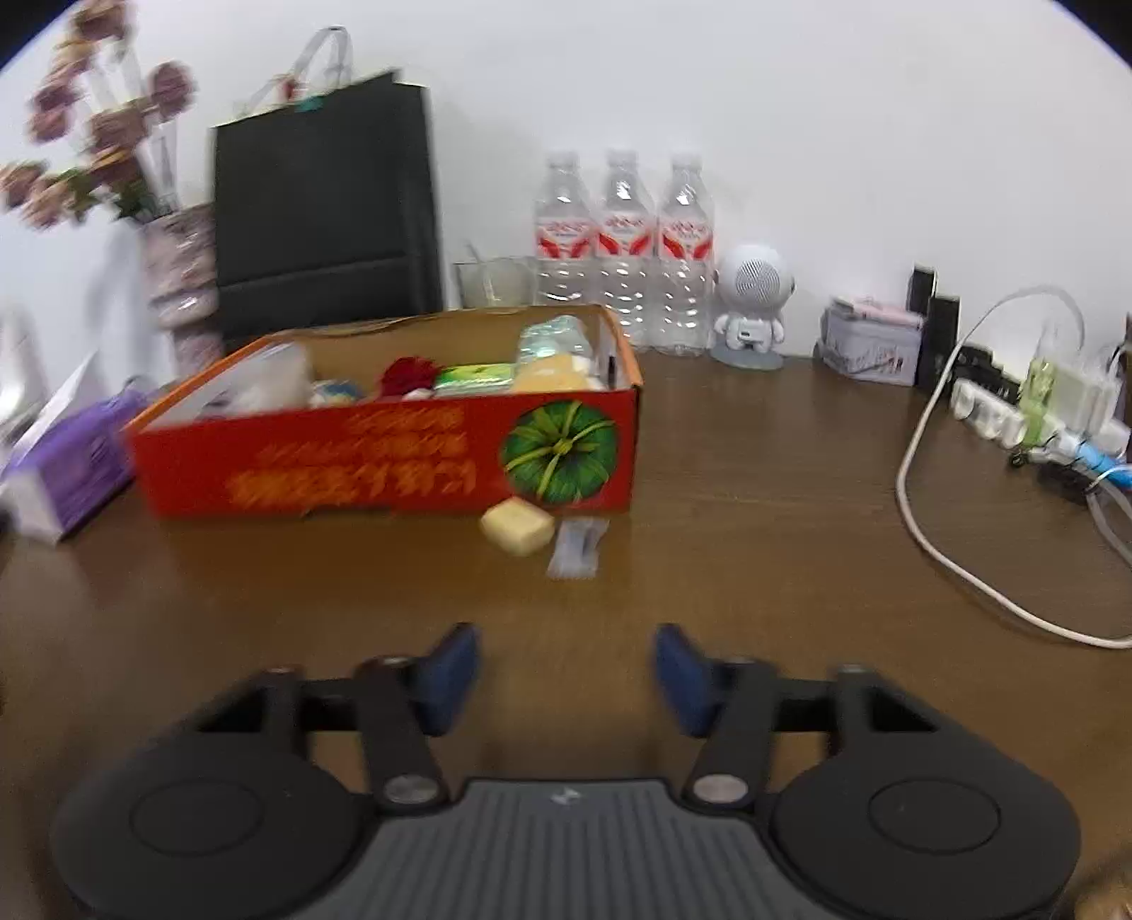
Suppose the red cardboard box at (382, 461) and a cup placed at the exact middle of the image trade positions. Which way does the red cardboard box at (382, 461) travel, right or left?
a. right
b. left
a. right
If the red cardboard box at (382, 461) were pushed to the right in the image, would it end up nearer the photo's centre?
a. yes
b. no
a. yes
